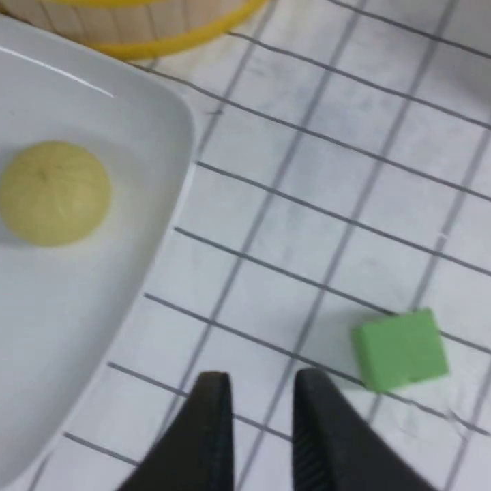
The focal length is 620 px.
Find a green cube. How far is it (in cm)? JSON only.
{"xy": [397, 341], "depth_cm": 29.0}
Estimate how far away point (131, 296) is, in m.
0.317
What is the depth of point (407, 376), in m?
0.287
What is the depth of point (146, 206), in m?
0.335
